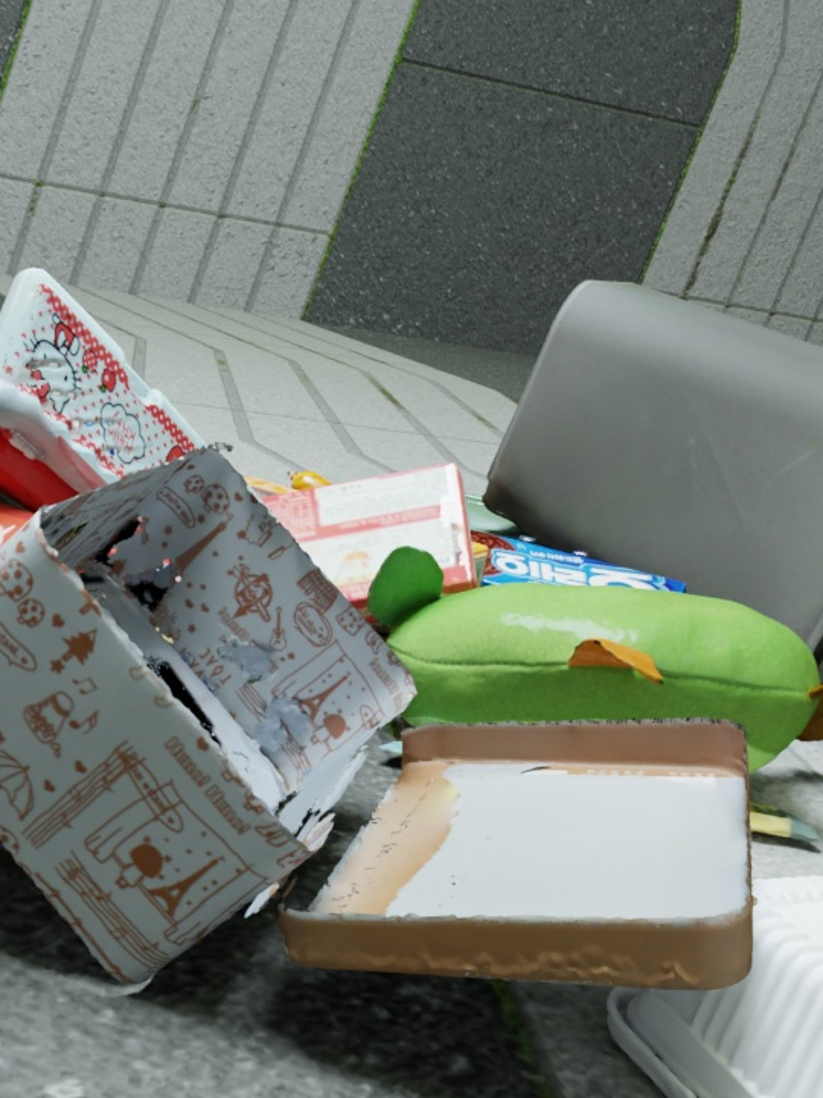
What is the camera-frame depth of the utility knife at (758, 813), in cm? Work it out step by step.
Opposite edges: (387, 744), (818, 839)
Actual span parallel to the image plane ~ 19.5 cm
Span in the image = sqrt((818 - 387)**2 + (839 - 744)**2) = 441 px
Focal length ~ 1400 px
Depth = focal length * actual span / span in the image = 1400 * 19.5 / 441 = 61.9 cm
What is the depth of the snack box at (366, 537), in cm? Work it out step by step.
Opposite edges: (263, 503), (459, 470)
Actual span parallel to the image plane ~ 10.8 cm
Span in the image = sqrt((459 - 263)**2 + (503 - 470)**2) = 199 px
Depth = focal length * actual span / span in the image = 1400 * 10.8 / 199 = 76.0 cm
